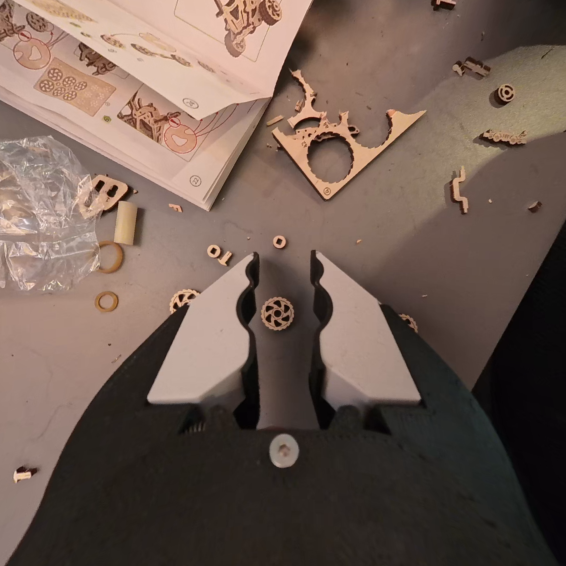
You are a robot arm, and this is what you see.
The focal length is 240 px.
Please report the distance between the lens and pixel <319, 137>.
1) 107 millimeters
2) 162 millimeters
2) 162 millimeters
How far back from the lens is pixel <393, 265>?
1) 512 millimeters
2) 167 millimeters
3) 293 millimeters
2) 167 millimeters
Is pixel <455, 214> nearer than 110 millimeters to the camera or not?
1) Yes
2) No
2) No
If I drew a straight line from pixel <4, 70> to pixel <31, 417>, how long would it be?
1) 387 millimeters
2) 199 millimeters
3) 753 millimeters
2) 199 millimeters
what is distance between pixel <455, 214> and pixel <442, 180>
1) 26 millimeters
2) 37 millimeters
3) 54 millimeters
1) 26 millimeters
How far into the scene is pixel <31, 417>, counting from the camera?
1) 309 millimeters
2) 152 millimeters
2) 152 millimeters
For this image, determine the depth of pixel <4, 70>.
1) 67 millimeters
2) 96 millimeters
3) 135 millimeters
3) 135 millimeters
